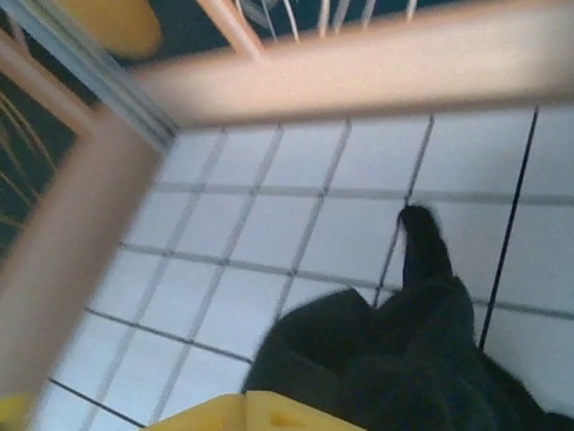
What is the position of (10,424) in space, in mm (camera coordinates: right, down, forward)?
(-119, 90, 223)

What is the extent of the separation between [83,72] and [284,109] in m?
0.29

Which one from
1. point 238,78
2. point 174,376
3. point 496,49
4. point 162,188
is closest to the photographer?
point 496,49

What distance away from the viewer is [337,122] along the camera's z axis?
0.67 metres

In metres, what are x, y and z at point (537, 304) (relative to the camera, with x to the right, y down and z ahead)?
(0.194, 0.069, 0.441)

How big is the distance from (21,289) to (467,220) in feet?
1.84

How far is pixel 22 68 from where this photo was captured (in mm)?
689

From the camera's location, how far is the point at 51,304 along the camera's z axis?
0.73m

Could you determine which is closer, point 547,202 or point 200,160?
point 547,202

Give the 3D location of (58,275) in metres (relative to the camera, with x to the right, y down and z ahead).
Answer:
(-0.321, 0.084, 0.739)

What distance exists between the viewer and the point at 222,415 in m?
0.08

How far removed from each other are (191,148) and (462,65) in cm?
40.0

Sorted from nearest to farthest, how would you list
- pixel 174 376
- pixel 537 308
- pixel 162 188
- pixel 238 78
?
pixel 537 308 < pixel 174 376 < pixel 238 78 < pixel 162 188

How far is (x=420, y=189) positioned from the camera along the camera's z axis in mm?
552

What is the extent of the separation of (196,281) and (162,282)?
0.06 m

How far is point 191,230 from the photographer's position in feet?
2.29

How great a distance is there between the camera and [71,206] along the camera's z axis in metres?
0.75

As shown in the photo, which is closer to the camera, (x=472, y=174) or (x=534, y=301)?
(x=534, y=301)

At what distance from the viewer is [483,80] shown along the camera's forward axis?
1.802 ft

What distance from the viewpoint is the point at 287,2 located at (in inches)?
21.86

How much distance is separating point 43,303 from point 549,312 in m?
0.61

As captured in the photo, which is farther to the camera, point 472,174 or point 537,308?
point 472,174

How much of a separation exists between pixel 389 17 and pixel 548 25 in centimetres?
13.5
